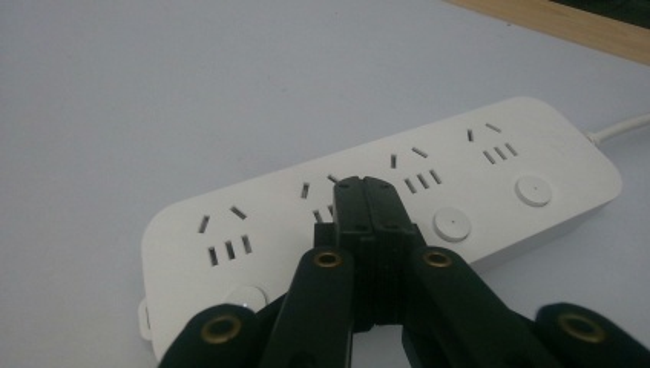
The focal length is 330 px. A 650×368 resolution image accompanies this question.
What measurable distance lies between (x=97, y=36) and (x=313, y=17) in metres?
0.160

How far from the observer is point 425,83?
0.223m

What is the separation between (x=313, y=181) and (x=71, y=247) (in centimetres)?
11.9

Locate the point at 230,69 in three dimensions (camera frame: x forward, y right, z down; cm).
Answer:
(22.4, -6.3, -7.7)

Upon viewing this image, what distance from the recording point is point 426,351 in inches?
2.60

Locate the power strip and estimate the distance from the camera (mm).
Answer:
(253, 230), 128 mm

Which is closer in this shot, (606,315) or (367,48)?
(606,315)

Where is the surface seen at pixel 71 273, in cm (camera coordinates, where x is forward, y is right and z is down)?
(14.8, -11.3, 4.0)

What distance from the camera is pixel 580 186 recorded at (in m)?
0.144

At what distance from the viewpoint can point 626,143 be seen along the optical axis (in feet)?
0.657

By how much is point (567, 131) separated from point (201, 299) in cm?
18.0

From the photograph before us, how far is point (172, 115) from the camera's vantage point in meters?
0.201

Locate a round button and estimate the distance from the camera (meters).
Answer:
(451, 224), 0.131 meters

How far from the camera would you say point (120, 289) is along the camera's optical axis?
0.476 ft

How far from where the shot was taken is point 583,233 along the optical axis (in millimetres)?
167

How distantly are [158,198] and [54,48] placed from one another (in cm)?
15.9

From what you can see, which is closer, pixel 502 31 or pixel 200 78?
pixel 200 78

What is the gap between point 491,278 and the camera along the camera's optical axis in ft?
0.501

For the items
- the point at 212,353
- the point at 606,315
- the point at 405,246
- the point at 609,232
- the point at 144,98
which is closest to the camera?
the point at 212,353
